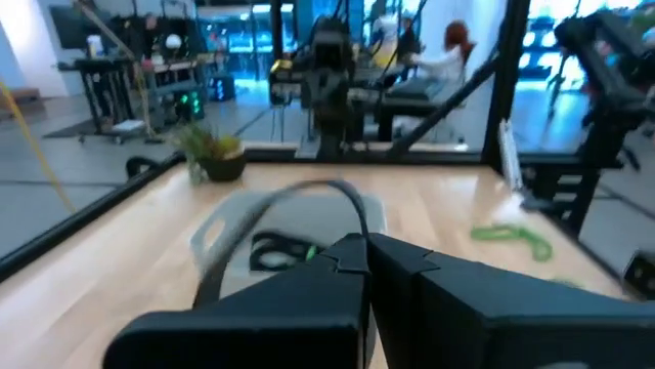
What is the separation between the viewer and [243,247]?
1.446 ft

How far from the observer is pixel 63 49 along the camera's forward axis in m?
3.543

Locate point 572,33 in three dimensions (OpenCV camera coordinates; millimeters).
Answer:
(554, -353, 749)

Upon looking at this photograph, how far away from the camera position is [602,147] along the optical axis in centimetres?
71.2

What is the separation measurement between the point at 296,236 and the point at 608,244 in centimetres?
224.2

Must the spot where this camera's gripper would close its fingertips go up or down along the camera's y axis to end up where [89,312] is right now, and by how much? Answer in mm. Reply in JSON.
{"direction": "down", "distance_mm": 113}

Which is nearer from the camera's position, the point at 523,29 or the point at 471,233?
the point at 471,233

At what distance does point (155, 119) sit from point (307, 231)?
4.592 metres

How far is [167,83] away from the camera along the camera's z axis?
4420mm

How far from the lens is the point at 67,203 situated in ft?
8.197

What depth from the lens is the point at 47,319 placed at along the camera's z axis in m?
0.340

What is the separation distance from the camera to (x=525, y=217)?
0.524 m

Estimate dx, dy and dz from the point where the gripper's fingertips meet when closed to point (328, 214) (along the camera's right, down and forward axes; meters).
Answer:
(-0.013, 0.015, 0.318)

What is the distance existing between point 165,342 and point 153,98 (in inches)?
194.00

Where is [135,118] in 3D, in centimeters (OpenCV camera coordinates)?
(-248.5, -88.9, 420.1)

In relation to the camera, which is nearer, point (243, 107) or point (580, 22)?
point (580, 22)

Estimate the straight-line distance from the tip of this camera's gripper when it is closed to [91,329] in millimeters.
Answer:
352

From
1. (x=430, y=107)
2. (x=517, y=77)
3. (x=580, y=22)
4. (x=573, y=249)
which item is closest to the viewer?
(x=573, y=249)

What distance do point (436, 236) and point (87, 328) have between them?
43.0 cm

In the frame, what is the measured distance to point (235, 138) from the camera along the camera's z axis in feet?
2.227

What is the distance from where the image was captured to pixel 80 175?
3.043 meters

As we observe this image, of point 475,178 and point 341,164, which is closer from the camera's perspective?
point 475,178

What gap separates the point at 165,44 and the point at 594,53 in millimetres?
4694

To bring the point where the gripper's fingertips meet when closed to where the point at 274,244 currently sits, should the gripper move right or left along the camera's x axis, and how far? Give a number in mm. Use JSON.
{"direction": "left", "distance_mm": 80}

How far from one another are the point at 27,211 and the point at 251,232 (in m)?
2.928

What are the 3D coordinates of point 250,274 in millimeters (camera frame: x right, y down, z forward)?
(-95, 103, 395)

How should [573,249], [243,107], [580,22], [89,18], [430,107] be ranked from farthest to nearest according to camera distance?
[243,107], [89,18], [430,107], [580,22], [573,249]
